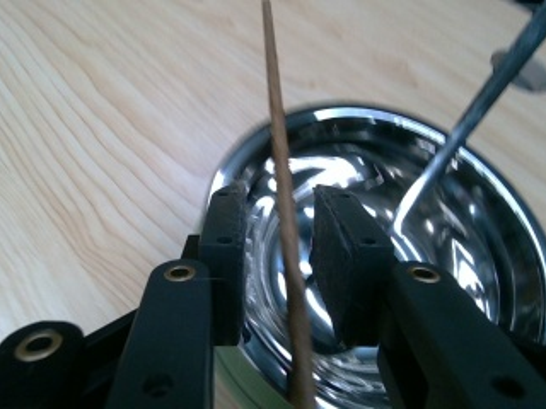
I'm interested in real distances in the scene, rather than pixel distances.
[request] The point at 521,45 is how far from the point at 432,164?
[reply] 6.1 cm.
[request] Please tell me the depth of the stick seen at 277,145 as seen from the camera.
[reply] 15.7 cm.
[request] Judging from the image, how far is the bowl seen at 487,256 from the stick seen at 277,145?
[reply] 10.2 cm.
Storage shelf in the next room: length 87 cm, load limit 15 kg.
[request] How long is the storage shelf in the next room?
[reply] 87 cm
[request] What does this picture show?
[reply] Two black gripper fingers are on either side of a thin brown stick, with a shiny metal bowl behind it on a pale wood-grain surface.
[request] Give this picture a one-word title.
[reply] Bowl
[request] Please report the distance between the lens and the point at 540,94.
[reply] 28.9 cm.
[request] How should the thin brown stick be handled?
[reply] Gently, without bending it
